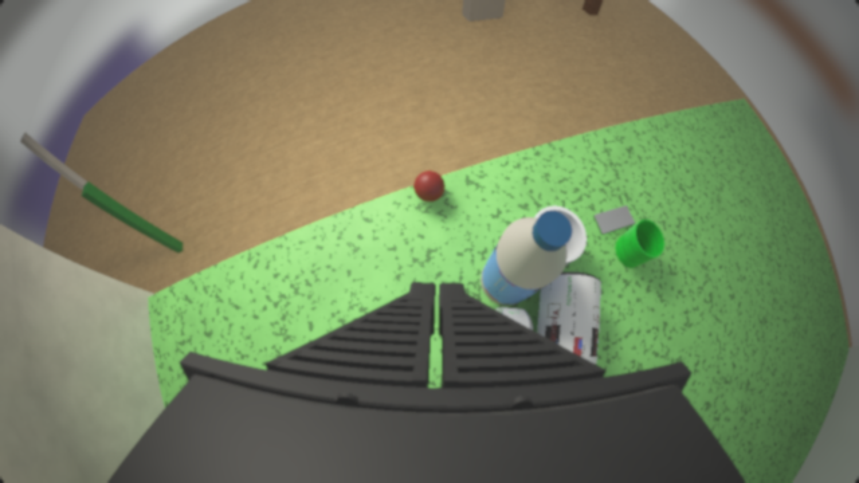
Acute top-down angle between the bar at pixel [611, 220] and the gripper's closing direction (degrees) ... 17 deg
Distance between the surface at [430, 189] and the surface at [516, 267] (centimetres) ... 17.4 centimeters
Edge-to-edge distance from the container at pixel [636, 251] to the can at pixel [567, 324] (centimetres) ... 8.0 centimeters
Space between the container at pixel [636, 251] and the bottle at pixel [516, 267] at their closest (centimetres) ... 14.4 centimeters
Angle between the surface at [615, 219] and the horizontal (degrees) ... 0 deg
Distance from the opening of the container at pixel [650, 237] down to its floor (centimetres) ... 4.9 centimeters
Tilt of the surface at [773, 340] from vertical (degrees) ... 90 deg
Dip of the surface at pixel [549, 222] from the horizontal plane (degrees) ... 0 deg
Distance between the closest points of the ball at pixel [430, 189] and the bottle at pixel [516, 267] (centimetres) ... 10.4 centimeters
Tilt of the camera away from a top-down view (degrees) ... 21 deg
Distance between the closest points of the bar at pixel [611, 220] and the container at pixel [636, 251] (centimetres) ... 1.2 centimeters
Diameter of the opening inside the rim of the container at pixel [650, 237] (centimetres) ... 5.2 centimeters
